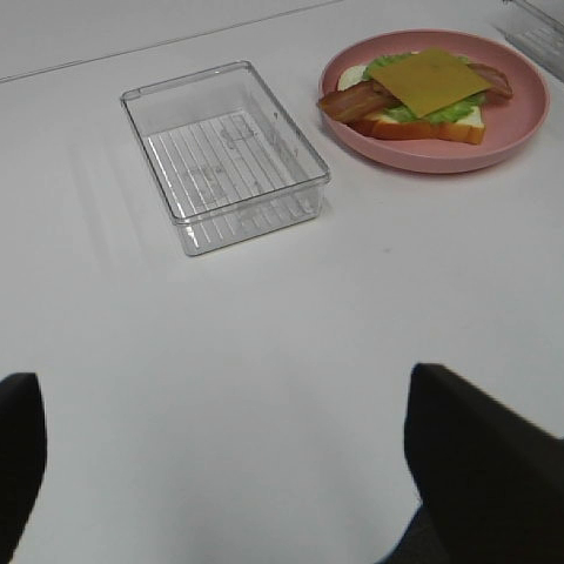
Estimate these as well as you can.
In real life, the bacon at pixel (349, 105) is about 59 millimeters long.
